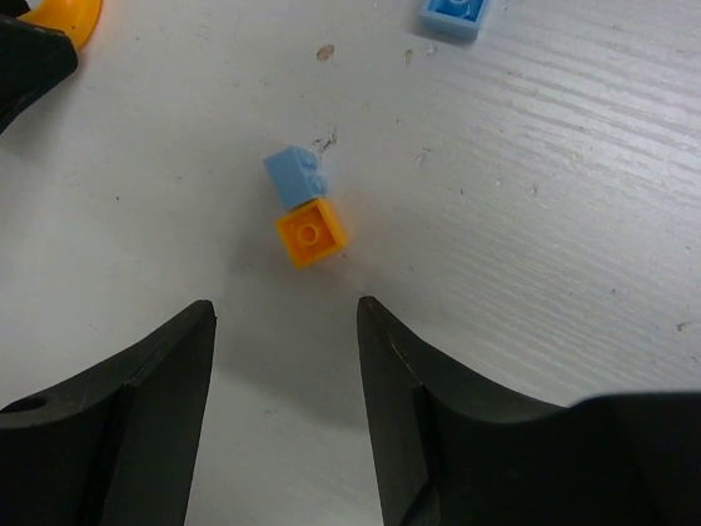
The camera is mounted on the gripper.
If this photo were printed as a transparency, would the orange curved lego at column 70, row 4 appear on the left or right when viewed face-up? Left
If the orange curved lego at column 70, row 4 rolls and bumps the small orange brick at column 313, row 234, does the small orange brick at column 313, row 234 get pushed right or left as the camera sees it? Right
